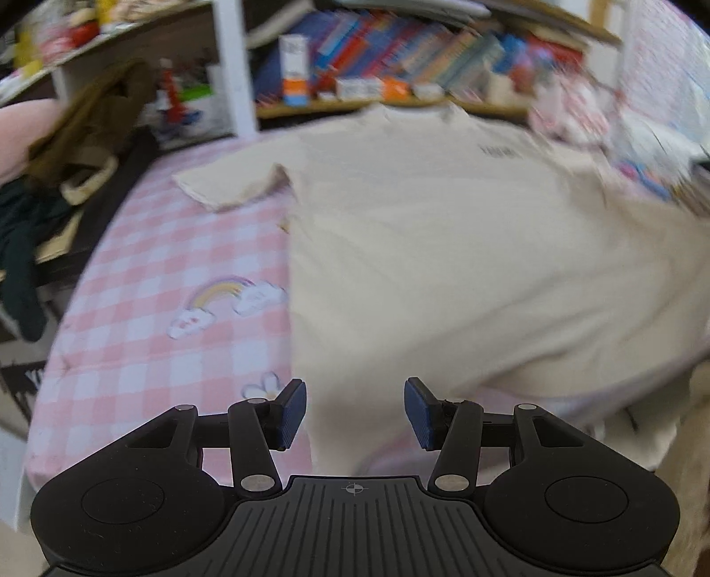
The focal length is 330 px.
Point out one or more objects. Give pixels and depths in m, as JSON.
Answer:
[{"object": "bookshelf", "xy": [400, 53], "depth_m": 0.538}, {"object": "bed", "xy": [147, 311], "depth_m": 0.256}]

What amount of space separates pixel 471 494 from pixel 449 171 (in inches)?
16.82

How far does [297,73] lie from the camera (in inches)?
19.12

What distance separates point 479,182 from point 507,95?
1.373 feet

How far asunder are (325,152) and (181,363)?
37.1 cm

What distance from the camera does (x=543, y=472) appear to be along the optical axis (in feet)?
0.187

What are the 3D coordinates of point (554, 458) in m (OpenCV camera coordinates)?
(0.046, 0.035, 0.061)

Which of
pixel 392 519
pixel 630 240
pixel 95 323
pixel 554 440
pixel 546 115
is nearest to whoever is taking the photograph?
pixel 392 519

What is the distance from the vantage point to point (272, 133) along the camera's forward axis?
539mm

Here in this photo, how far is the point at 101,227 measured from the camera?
1.162 ft

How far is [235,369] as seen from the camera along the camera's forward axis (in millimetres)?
218

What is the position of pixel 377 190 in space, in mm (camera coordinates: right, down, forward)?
(26, -135, 371)

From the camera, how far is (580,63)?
1.758 ft

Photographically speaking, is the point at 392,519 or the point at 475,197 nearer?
the point at 392,519

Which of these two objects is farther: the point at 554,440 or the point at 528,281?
the point at 528,281

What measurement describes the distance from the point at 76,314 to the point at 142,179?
12.39 inches

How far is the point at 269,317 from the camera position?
24.9cm

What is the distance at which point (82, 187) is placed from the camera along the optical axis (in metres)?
0.358
